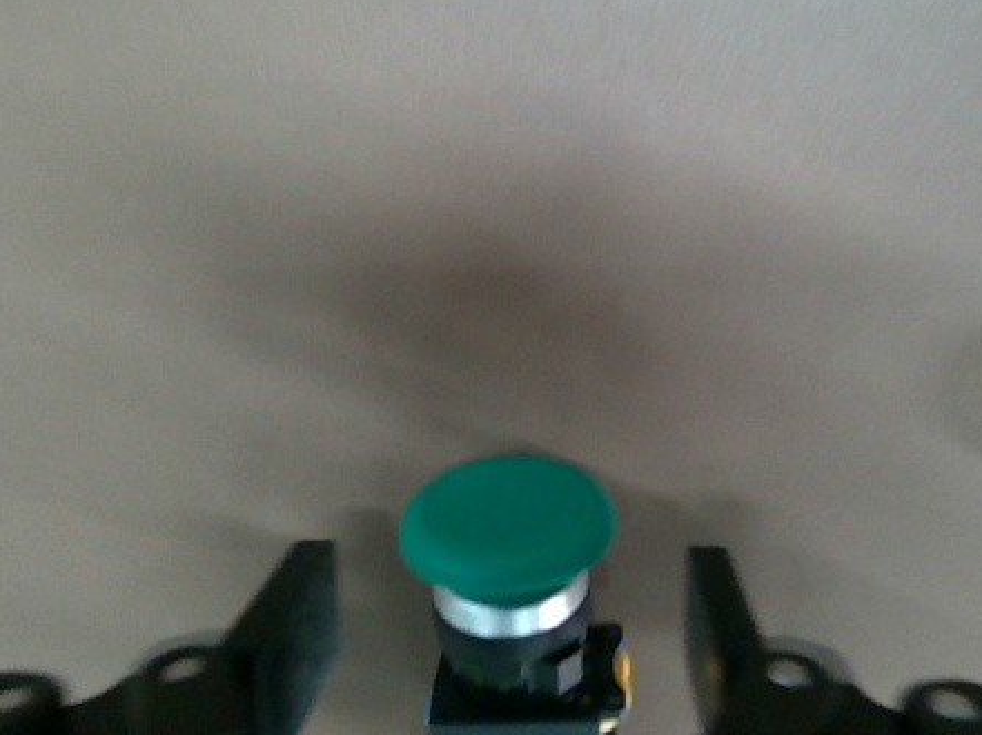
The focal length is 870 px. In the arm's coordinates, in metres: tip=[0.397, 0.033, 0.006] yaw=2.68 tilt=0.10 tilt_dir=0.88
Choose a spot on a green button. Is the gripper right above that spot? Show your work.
Green button: at (511, 526)
Going straight down, the gripper lands at: (516, 588)
Offset right in the image ~ 0.000 m
Offset up in the image ~ 0.019 m
Image right, in the arm's axes = (cos(yaw), sin(yaw)) = (cos(2.68), sin(2.68)) = (-0.895, 0.445)
Image up, in the arm's axes = (-sin(yaw), cos(yaw)) = (-0.445, -0.895)
Move = offset right * image right + offset up * image up = 0.000 * (-0.895, 0.445) + 0.019 * (-0.445, -0.895) = (-0.008, -0.017) m
Goal = tip + move = (0.397, 0.033) + (-0.008, -0.017) = (0.389, 0.016) m
Distance to move = sqrt((-0.008)**2 + (-0.017)**2) = 0.019 m
Lined up (within 0.02 m)? 0.019 < 0.02, so yes
